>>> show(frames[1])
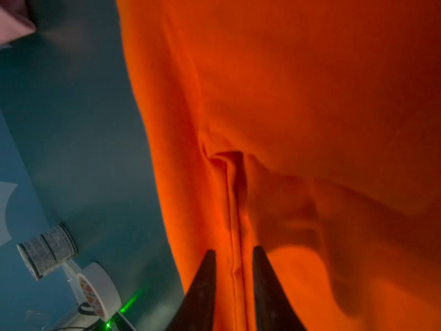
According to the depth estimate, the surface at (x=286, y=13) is 6 cm from the camera.
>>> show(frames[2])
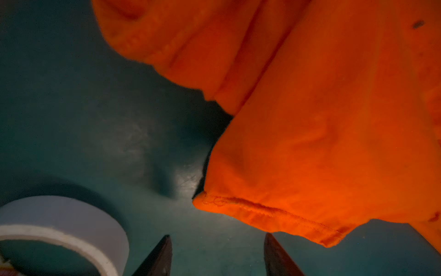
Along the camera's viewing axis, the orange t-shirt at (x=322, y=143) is 10 cm out.
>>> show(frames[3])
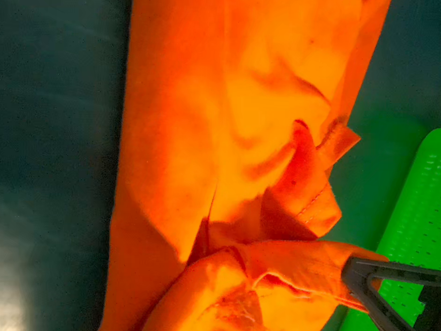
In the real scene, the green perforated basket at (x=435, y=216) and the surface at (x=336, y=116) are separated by 25 cm, point to point.
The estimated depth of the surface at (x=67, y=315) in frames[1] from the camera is 65 cm.
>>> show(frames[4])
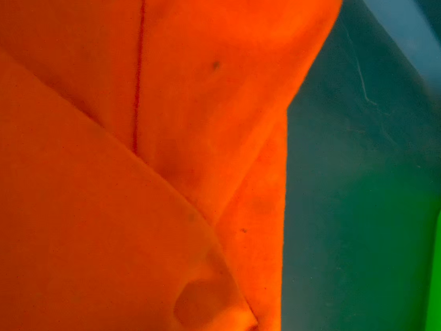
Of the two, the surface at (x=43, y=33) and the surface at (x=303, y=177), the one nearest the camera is the surface at (x=43, y=33).
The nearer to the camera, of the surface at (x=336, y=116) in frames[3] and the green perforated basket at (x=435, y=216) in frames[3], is the surface at (x=336, y=116) in frames[3].
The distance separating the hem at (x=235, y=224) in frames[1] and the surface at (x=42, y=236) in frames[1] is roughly 46 cm.
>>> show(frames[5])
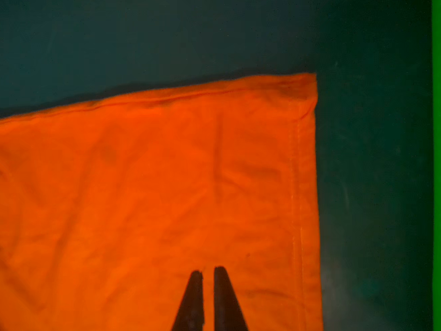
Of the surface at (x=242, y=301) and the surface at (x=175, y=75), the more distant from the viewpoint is the surface at (x=242, y=301).
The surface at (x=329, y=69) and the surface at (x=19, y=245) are 31 cm apart.
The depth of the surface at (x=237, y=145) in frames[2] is 10 cm.
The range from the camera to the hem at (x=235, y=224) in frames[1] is 11 cm.
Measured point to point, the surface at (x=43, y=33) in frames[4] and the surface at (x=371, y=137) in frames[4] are 18 cm apart.
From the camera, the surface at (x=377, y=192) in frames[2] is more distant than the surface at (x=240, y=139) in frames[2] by 3 cm.
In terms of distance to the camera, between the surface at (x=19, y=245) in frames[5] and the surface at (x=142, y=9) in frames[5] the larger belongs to the surface at (x=19, y=245) in frames[5].
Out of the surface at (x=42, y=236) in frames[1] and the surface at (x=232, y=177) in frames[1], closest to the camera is the surface at (x=232, y=177) in frames[1].
